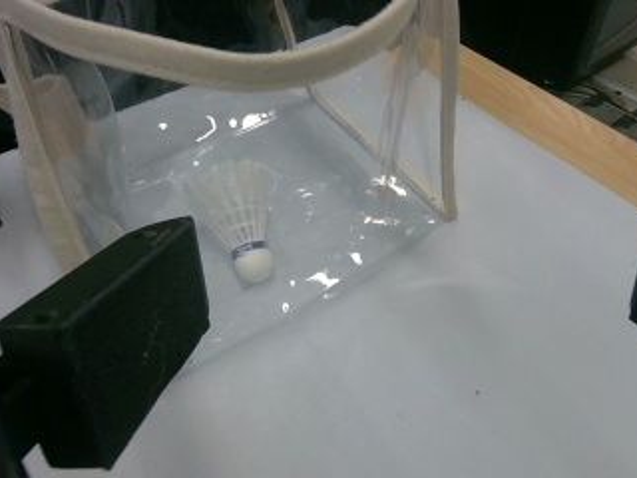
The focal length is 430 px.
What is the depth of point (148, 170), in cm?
37.9
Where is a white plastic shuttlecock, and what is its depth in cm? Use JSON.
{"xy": [227, 190], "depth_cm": 36.0}
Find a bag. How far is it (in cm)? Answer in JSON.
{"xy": [277, 134], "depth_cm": 40.3}
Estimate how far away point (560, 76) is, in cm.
150.7
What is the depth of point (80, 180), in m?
0.172
